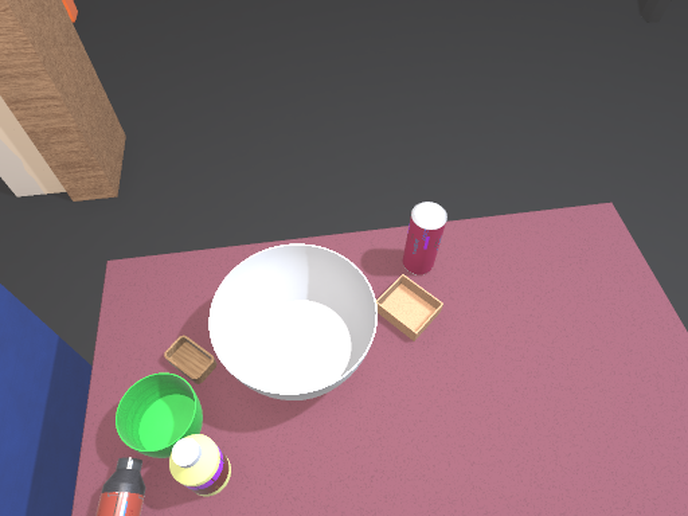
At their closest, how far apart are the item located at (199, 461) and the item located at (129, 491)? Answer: About 47 mm
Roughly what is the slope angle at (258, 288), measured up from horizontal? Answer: About 72 deg
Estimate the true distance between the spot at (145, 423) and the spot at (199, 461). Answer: About 167 mm
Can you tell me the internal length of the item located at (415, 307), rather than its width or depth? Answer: About 77 mm
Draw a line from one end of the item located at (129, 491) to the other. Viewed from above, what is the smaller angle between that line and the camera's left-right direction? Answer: About 90 deg
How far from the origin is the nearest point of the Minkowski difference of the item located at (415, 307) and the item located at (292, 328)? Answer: About 40 mm
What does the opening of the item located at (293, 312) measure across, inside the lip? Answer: About 220 mm
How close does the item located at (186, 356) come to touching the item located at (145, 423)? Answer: About 17 mm
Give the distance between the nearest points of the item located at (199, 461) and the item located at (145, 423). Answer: About 9 mm
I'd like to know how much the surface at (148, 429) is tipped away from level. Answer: About 0 deg
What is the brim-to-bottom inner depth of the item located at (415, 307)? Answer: About 25 mm
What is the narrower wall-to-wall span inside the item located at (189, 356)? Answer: About 36 mm
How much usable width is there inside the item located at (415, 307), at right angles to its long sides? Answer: About 65 mm
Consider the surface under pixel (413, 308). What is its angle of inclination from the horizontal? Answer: About 0 deg
